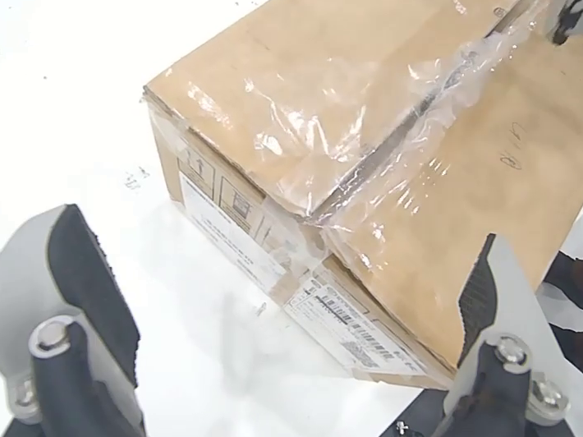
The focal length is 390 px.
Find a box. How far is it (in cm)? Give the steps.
Pixel: (389, 113)
Edges: (269, 1), (547, 264)
Apparent size = √((547 - 269)² + (264 - 1)²) = 383 px
Actual size ≈ 23.8 cm
Distance = focal length × actual size / apparent size = 390 × 23.8 / 383 = 24.2 cm
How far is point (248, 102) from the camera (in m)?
0.22
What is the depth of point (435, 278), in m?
0.21
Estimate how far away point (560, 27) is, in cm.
14.6
